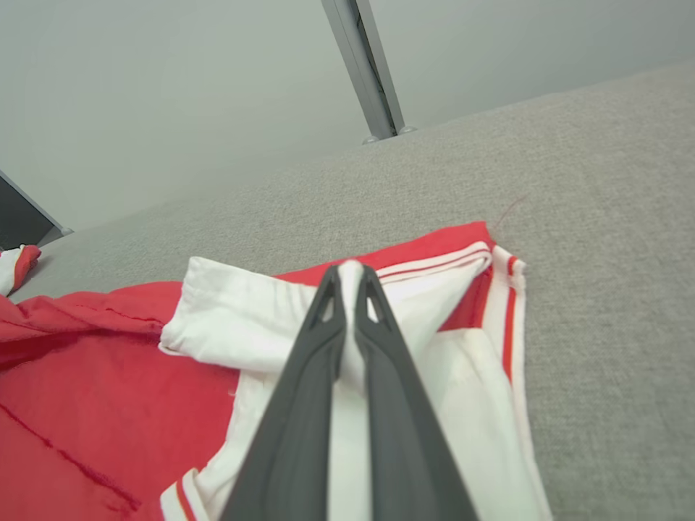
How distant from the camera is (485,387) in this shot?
12.7cm

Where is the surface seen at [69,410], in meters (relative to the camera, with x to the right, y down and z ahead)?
(-0.166, 0.090, 0.207)

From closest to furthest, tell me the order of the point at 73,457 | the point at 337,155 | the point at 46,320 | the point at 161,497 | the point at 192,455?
the point at 161,497 < the point at 192,455 < the point at 73,457 < the point at 46,320 < the point at 337,155

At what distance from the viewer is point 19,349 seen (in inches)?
10.13

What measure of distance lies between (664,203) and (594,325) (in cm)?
8.3

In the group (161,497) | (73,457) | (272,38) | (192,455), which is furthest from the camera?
(272,38)

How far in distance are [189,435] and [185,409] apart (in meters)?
0.015

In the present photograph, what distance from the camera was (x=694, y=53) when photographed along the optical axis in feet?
1.486

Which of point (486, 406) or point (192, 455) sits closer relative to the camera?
point (486, 406)

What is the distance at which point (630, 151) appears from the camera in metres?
0.200

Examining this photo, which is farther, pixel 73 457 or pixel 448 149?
pixel 448 149

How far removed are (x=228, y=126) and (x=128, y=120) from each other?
22.5 cm

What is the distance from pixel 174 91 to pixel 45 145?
42.4 cm

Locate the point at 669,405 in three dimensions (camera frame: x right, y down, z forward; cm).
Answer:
(10.7, 4.8, 11.2)

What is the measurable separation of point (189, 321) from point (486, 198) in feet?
0.584

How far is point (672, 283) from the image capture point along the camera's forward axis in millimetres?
138

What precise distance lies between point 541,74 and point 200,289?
59.2 cm

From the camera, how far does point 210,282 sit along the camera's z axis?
0.154m

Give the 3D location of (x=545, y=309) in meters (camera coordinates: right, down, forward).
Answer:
(0.085, 0.021, 0.150)

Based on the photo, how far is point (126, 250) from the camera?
37.9 centimetres

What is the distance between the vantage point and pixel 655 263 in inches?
5.76

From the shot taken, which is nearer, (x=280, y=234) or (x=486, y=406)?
(x=486, y=406)

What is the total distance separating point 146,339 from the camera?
223 millimetres
